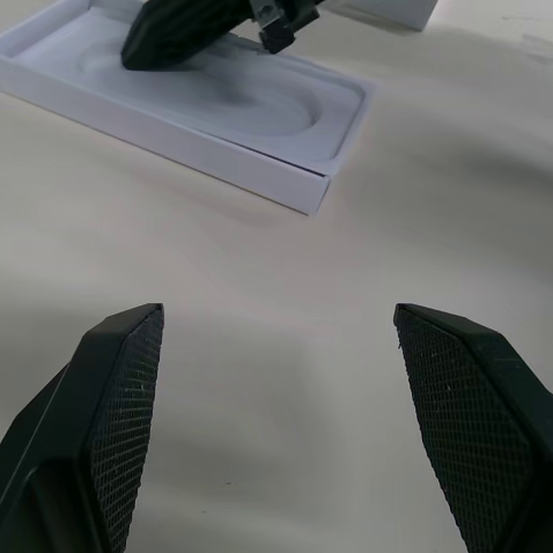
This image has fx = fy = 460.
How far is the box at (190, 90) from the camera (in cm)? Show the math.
Physical span ≈ 17.1 cm
Edge pixels: (22, 22), (345, 152)
Apparent span = √((345 - 22)² + (152 - 22)²) = 348 px
Depth = focal length × physical span / apparent span = 460 × 17.1 / 348 = 22.6 cm
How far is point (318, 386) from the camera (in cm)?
14.0
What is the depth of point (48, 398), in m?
0.065
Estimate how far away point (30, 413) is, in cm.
6.4
